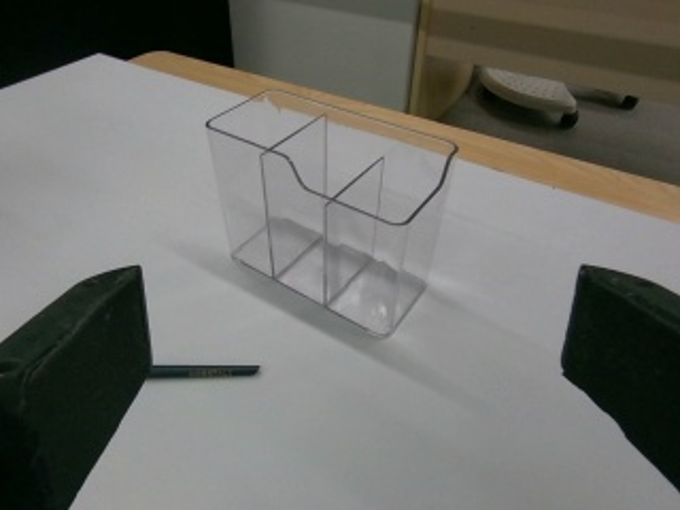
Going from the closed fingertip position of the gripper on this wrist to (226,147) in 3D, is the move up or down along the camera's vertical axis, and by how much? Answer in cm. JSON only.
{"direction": "up", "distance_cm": 6.5}

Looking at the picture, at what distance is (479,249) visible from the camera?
331mm

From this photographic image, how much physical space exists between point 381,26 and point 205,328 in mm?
1390

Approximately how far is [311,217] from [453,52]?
134.7cm

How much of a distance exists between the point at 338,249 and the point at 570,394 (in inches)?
5.61

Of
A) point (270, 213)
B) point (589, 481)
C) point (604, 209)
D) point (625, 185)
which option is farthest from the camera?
point (625, 185)

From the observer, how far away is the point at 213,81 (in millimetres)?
598

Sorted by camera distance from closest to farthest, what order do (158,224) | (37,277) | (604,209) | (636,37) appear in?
(37,277), (158,224), (604,209), (636,37)

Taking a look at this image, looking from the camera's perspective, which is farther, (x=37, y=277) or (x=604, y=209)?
(x=604, y=209)

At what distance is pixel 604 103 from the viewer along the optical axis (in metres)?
1.916

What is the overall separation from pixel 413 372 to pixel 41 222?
301 millimetres

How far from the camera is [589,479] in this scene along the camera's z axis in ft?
0.706

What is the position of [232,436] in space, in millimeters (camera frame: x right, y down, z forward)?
(-53, 89, 223)

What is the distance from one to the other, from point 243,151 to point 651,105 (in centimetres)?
218.1

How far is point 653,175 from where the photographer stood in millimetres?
1525

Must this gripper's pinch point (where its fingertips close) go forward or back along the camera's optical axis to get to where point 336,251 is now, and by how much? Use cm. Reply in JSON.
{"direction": "forward", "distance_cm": 13.5}

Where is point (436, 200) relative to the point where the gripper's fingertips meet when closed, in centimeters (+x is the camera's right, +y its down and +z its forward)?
(4.6, -3.4, 12.4)

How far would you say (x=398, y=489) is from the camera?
0.208 metres

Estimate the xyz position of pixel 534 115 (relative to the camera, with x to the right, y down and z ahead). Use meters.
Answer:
(0.749, -0.539, 1.825)

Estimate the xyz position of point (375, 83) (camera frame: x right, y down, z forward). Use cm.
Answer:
(11.5, -57.2, 155.0)

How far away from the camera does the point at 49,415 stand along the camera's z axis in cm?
5.8

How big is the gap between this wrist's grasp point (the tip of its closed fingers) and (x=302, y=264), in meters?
0.163

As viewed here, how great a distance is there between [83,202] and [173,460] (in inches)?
9.54

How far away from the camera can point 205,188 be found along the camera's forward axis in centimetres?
38.3

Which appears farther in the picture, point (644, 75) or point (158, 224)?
point (644, 75)

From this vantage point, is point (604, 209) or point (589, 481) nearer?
point (589, 481)

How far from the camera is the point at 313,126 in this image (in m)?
0.268
